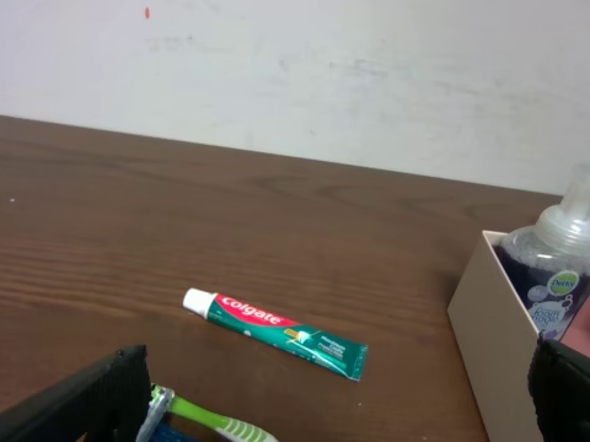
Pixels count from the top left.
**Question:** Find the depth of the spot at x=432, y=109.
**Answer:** 22.1 in.

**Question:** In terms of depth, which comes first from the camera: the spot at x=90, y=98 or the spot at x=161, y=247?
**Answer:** The spot at x=161, y=247.

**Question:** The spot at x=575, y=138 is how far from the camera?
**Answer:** 22.7 in.

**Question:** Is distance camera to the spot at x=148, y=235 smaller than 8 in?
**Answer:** No.

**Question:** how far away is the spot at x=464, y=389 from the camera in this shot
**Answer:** 11.4 in.

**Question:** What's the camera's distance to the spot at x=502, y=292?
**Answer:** 10.6 in.

